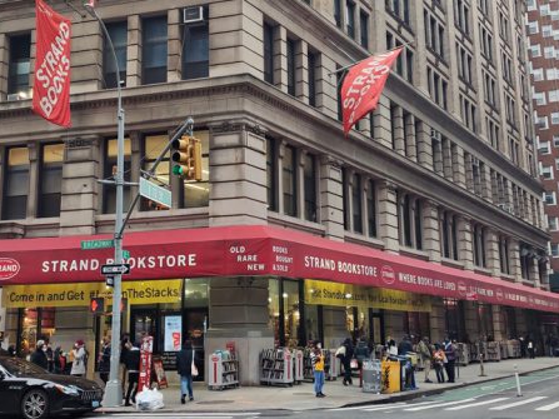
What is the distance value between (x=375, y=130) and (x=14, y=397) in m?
22.5

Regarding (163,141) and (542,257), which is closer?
(163,141)

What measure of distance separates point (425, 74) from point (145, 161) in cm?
2152

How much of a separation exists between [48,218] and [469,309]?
27205 mm

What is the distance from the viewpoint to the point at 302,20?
2777cm

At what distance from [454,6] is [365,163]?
21.4 m

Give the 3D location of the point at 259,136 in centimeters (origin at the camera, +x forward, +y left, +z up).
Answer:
(2399, 70, 254)

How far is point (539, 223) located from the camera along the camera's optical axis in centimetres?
6223

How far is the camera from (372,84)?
85.8ft

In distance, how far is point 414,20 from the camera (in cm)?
4029

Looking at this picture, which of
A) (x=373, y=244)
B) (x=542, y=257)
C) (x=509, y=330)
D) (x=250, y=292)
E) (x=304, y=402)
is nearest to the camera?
(x=304, y=402)

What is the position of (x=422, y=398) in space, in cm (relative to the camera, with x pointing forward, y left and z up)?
(2133, -440, -583)

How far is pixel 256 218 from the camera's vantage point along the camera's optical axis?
23112mm

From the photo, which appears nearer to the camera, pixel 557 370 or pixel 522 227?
pixel 557 370

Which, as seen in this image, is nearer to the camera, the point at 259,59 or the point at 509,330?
the point at 259,59

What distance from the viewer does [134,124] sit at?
955 inches

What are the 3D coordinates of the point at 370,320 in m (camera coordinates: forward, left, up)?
(32.07, -4.24, -5.18)

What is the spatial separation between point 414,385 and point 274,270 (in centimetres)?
660

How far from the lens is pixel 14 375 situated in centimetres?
1554

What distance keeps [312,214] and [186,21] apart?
8.93 m

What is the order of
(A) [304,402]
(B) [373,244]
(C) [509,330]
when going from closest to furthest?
1. (A) [304,402]
2. (B) [373,244]
3. (C) [509,330]

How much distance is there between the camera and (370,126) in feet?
109

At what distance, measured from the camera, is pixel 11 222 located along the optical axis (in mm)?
24976
